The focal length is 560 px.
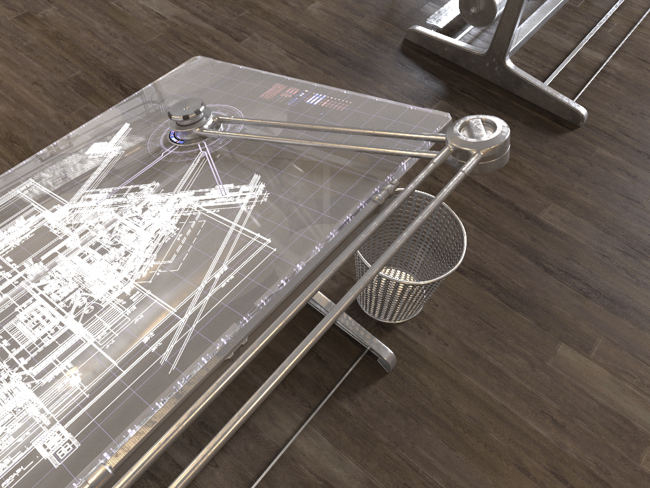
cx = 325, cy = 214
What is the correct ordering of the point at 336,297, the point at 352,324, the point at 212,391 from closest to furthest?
the point at 212,391, the point at 352,324, the point at 336,297

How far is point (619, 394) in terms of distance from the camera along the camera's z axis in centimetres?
182

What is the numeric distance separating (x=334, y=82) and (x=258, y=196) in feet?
5.42

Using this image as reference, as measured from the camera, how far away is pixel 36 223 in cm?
123

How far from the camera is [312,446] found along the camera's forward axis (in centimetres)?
166

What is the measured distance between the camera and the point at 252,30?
2.89 metres

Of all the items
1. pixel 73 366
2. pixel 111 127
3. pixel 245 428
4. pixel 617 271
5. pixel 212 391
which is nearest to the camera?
pixel 212 391

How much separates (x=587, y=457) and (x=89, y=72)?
252 centimetres

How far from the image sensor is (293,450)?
165cm

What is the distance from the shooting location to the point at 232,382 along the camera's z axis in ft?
5.80

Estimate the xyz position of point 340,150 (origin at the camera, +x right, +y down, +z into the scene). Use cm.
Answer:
(3, -14, 119)

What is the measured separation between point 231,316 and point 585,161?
6.67ft

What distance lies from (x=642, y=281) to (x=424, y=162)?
94 centimetres

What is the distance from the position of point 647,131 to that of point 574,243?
32.4 inches

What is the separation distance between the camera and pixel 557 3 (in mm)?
2941

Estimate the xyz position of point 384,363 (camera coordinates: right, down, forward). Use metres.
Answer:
(0.20, 0.49, 1.83)

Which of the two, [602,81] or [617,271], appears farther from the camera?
[602,81]

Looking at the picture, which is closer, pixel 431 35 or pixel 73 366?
pixel 73 366

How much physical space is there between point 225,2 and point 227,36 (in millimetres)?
297

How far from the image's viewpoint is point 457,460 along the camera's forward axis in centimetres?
166

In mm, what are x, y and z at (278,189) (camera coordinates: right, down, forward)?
(-94, -51, 1149)

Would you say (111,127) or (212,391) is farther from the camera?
(111,127)

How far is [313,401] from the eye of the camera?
1745 mm
